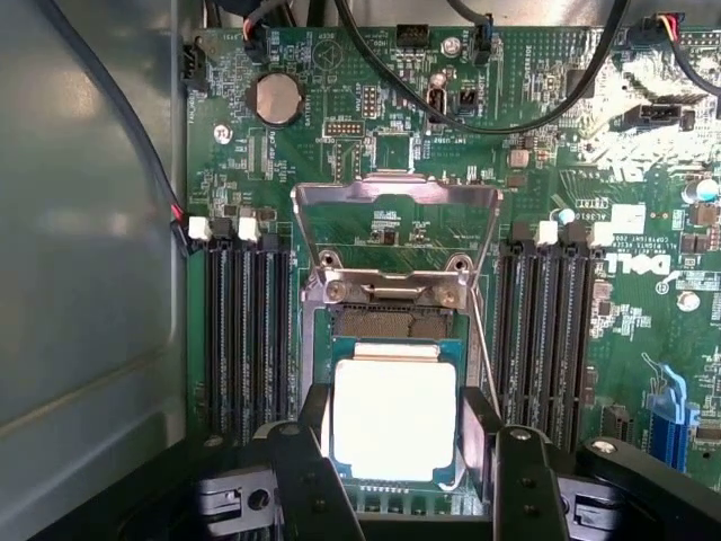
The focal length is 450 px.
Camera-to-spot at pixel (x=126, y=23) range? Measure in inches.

~6.0 inches

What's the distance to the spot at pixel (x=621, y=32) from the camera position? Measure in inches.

~6.9 inches

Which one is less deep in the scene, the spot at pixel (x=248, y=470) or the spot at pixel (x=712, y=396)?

the spot at pixel (x=248, y=470)

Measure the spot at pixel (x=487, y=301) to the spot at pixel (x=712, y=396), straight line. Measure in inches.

~4.1 inches

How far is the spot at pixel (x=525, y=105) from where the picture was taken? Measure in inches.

~7.1 inches

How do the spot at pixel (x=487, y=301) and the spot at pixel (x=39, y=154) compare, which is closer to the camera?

the spot at pixel (x=39, y=154)

